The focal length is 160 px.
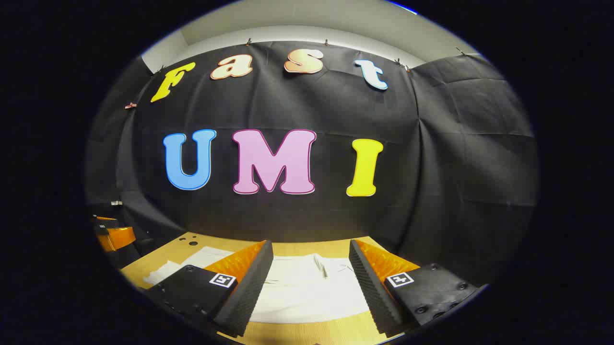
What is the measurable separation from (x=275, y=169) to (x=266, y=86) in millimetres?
412

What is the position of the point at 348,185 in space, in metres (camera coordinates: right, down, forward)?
(0.181, 0.045, 0.661)

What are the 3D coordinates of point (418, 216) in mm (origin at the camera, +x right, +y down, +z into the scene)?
(593, 248, 648)

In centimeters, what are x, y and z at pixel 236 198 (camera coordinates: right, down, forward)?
(-30.1, 10.8, 59.7)

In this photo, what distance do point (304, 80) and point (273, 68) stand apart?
0.537ft

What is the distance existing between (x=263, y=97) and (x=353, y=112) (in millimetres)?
389

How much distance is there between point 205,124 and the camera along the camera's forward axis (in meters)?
0.52

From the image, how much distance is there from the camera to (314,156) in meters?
0.60

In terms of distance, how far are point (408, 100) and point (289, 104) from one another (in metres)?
0.66

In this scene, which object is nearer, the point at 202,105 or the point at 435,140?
the point at 202,105

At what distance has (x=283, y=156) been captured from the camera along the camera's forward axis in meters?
0.58

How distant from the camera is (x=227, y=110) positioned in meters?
0.53

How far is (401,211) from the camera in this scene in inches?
28.15

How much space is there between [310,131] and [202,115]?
489 mm

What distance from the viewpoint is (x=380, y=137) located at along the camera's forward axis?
638 millimetres

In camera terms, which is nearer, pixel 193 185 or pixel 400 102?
pixel 193 185

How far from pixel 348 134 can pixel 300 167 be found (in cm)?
25.8

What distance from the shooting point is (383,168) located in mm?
673

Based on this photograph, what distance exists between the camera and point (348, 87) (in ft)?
1.90

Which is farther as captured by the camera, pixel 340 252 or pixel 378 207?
pixel 378 207

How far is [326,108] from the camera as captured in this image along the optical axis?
578 millimetres
